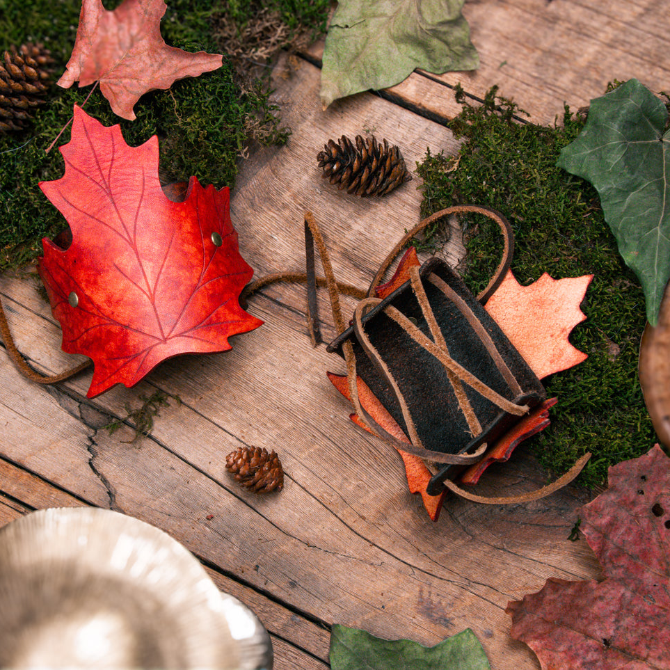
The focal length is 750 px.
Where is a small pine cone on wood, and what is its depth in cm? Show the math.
Pixel: (363, 165)
Edge pixels: (317, 157), (410, 176)
Span in the image = √((410 - 317)² + (176 - 157)²) = 95 px
Real span ≈ 5.3 cm
Distance from the camera = focal length × real span / span in the image = 750 × 5.3 / 95 = 41.8 cm
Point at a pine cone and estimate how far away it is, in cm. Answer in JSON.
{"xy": [10, 90], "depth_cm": 41.8}
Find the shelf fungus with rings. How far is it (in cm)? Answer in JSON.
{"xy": [78, 604], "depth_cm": 28.1}
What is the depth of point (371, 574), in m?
0.406
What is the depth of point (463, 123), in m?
0.432
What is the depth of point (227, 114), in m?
0.430
